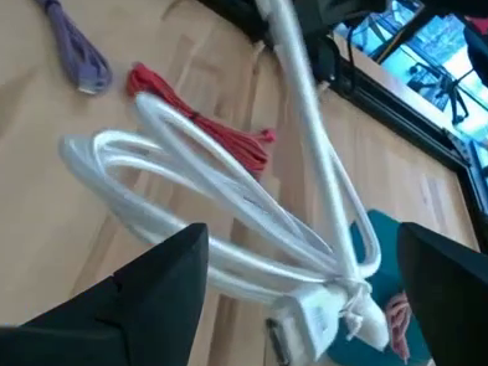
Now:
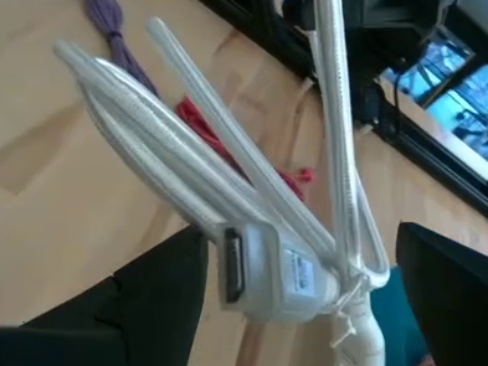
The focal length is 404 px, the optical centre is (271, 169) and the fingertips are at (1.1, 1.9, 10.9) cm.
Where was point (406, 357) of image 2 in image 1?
[379, 297]
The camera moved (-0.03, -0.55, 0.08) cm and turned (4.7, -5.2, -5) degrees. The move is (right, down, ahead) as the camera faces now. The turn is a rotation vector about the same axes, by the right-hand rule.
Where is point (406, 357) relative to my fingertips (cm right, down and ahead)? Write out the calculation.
Match in image 1: (379, 297)
Lens distortion: small
With the camera's turn undone = (379, 297) rotated by (-4.7, 5.2, 5) degrees = (410, 350)
Shift in y = 350 - 357 = -7 px, too small to triangulate
Estimated depth ~ 28.7 cm
Right of the camera ~ 9.7 cm
Down from the camera ~ 13.5 cm
Offset = (right, down, depth) - fingertips = (9.7, 13.5, 28.7) - (1.1, 1.9, 10.9) = (8.6, 11.6, 17.8) cm
If I closed now, would that point be between the fingertips? no
